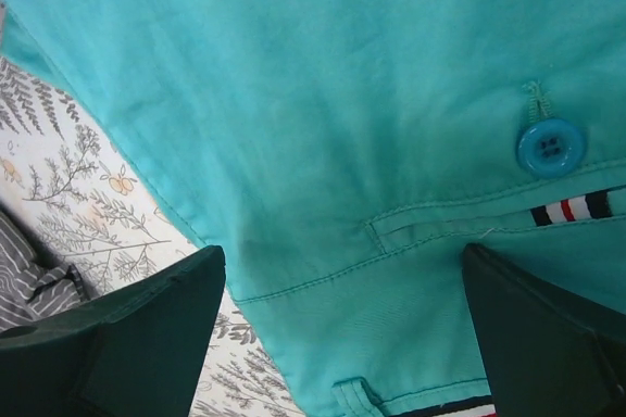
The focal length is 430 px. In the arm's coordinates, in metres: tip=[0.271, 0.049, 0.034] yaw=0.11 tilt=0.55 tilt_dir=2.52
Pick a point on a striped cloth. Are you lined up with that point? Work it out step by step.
Striped cloth: pixel (35, 292)
Where the gripper would land: (344, 255)
Error right in the picture ≈ -0.235 m
Error up in the picture ≈ -0.106 m
Picture right, in the arm's axes = (cos(yaw), sin(yaw)) = (cos(0.11), sin(0.11)) = (0.994, 0.110)
Picture up, in the arm's axes = (-sin(yaw), cos(yaw)) = (-0.110, 0.994)
Move = error right * picture right + error up * picture up = -0.235 * (0.994, 0.110) + (-0.106) * (-0.110, 0.994) = (-0.222, -0.131) m
Goal = tip + move = (0.271, 0.049) + (-0.222, -0.131) = (0.049, -0.082) m
Length of the move = sqrt((-0.222)^2 + (-0.131)^2) = 0.258 m
Lined up (within 0.02 m)? 0.258 >= 0.02, so no
